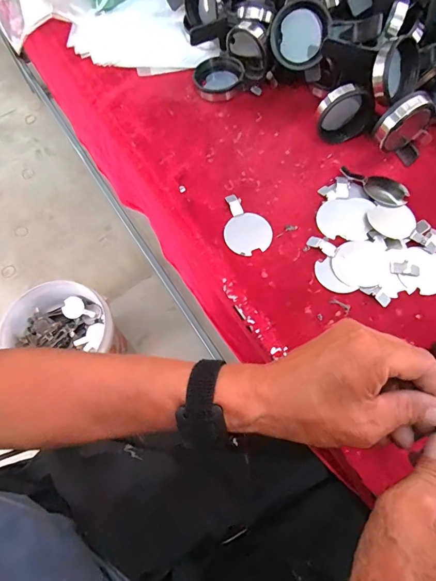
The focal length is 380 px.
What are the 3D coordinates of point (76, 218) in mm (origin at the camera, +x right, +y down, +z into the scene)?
(-477, -243, 1282)

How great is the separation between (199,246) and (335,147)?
222mm

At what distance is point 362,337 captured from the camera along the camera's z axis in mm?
253

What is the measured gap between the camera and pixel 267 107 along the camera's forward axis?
20.60 inches

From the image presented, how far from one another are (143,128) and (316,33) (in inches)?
9.58

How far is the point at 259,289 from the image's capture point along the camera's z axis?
41.2 centimetres

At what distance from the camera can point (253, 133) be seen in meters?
0.50

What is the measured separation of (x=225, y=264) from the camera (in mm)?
424

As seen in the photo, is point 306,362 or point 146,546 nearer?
point 306,362

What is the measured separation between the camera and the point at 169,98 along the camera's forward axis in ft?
1.73

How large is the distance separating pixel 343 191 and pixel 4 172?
51.84 inches

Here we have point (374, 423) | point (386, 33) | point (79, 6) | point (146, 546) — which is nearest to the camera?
point (374, 423)

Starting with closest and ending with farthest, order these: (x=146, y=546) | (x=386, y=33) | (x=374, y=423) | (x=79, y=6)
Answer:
1. (x=374, y=423)
2. (x=146, y=546)
3. (x=386, y=33)
4. (x=79, y=6)

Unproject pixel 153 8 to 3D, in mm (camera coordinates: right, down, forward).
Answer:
(-103, -448, 603)

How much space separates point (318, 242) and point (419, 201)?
0.13m

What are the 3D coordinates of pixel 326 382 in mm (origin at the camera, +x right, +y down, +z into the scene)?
(71, 61, 250)

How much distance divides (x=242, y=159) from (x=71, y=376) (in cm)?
33.7

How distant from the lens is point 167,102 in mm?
526

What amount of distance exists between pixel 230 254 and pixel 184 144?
0.576 feet

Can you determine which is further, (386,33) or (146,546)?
(386,33)

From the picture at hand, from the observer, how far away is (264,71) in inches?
19.67

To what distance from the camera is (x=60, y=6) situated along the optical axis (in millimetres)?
601

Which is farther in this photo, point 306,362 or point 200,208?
point 200,208
